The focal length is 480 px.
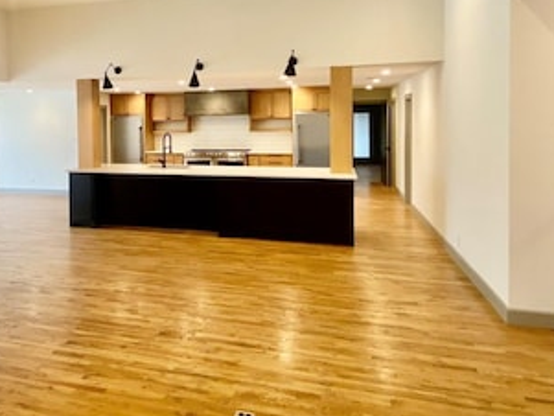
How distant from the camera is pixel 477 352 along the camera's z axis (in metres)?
3.86

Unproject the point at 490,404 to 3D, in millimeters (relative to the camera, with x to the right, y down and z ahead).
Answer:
(1103, 1041, 3221)

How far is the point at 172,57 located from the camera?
6700mm

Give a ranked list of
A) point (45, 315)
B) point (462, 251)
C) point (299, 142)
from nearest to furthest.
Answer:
point (45, 315)
point (462, 251)
point (299, 142)

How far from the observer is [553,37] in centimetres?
389

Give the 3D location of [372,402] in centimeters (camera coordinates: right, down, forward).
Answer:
(47, 106, 312)

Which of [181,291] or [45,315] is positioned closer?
[45,315]

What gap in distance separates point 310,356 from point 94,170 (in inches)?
194

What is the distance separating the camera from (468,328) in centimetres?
426

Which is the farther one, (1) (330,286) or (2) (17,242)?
(2) (17,242)

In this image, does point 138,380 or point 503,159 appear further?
point 503,159

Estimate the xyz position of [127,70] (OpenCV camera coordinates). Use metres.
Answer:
(-2.29, -2.10, 6.85)

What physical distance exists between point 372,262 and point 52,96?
779cm

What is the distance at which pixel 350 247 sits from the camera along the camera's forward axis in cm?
657

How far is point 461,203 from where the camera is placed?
18.3ft

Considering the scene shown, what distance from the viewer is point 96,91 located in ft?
24.2

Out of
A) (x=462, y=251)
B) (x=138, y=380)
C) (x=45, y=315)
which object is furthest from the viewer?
(x=462, y=251)

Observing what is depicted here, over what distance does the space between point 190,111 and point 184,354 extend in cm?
769

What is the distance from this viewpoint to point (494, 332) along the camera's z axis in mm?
4223

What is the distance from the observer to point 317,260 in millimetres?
5943

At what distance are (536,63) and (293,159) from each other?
662 cm

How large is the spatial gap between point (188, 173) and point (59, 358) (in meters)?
4.04

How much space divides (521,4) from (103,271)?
4461 mm
